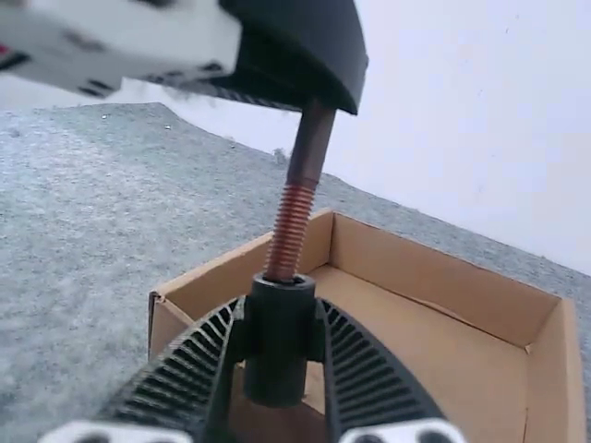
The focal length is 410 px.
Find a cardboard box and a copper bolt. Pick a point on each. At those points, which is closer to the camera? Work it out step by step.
Cardboard box: at (487, 341), depth ≈ 24.5 cm
Copper bolt: at (308, 154), depth ≈ 11.0 cm
Compare the depths: 11.0 < 24.5
Closer to the camera: copper bolt
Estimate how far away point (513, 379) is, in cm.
21.8
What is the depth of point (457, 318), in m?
0.26
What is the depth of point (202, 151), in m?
0.50
